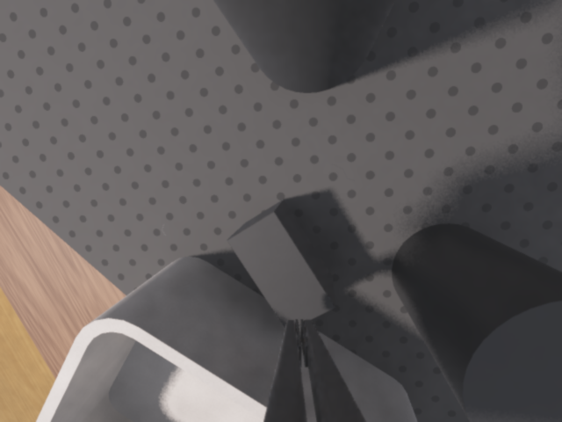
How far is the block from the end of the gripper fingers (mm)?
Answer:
Around 28 millimeters to the block.
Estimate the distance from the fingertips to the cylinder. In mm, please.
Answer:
65 millimeters in a straight line.
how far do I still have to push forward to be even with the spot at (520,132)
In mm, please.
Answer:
Something like 28 millimeters.
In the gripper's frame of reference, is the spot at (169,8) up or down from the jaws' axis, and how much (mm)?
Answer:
Looks like 153 millimeters up.
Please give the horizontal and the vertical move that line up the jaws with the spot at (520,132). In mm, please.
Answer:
111 millimeters to the right and 86 millimeters up in the gripper's own frame.
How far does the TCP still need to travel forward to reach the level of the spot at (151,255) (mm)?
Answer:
I'd say 64 millimeters.
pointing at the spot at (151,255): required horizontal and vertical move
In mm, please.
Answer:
Slide 90 millimeters to the left and 16 millimeters up.
